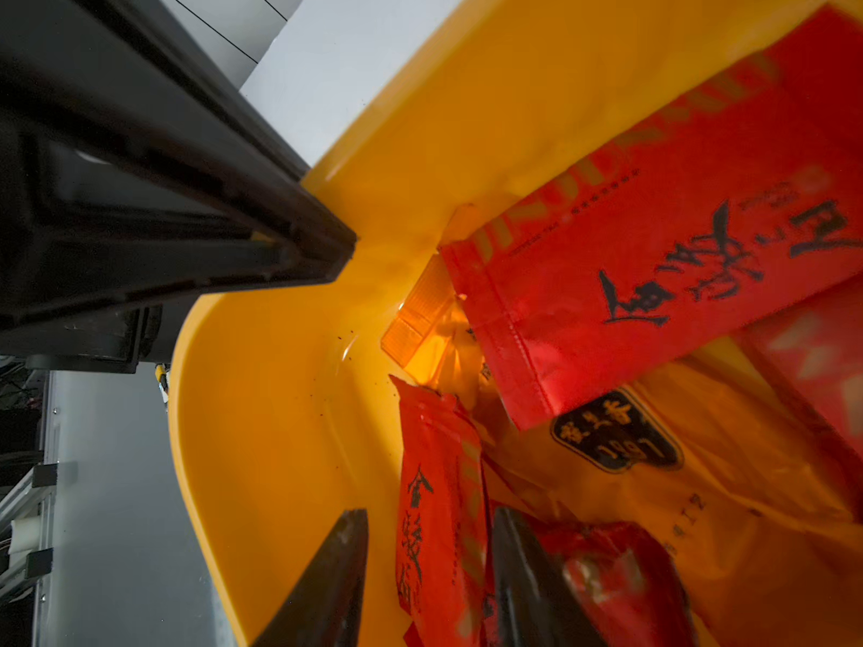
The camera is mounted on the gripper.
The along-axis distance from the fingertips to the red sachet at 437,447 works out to 2.6 cm.
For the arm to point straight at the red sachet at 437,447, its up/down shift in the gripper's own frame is 0.2 cm up.
